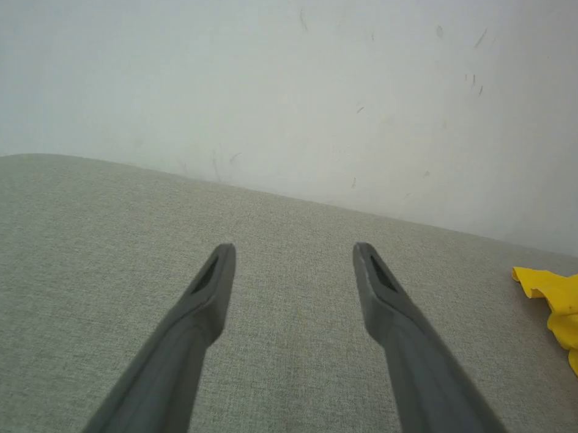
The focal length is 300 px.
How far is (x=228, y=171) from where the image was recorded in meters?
0.576

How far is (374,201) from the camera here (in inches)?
22.82

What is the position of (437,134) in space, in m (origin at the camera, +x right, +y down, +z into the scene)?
(0.254, -0.141, 0.501)

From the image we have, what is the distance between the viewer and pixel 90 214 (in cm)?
30.9

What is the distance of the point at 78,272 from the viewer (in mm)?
239

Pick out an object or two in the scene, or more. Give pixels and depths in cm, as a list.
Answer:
- pale wall (307, 88): 48.6 cm

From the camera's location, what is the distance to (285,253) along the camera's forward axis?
30.1cm

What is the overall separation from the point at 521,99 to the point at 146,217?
57.3 centimetres

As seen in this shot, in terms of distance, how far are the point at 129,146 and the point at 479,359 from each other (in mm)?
608

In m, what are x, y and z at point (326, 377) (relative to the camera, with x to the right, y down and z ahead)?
(0.024, 0.105, 0.197)

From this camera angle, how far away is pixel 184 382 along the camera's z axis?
2.66 inches

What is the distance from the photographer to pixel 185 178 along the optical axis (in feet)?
1.425

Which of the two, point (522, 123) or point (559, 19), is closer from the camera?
point (559, 19)

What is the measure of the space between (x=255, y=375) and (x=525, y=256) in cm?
42.2

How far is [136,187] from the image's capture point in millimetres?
380

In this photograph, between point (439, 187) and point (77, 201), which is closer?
point (77, 201)

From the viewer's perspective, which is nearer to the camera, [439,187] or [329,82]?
[329,82]

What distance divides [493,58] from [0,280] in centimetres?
63.1
